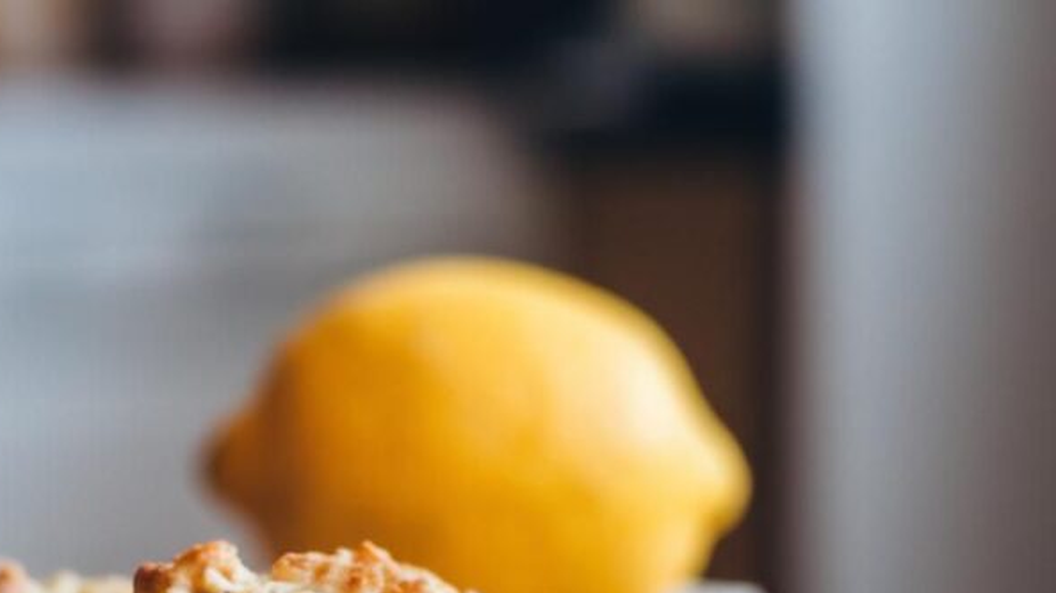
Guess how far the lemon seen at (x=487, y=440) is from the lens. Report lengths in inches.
21.1 inches

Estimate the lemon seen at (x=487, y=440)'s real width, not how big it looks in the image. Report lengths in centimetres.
5.3 centimetres

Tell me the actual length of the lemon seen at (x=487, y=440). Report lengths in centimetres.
8.2 centimetres

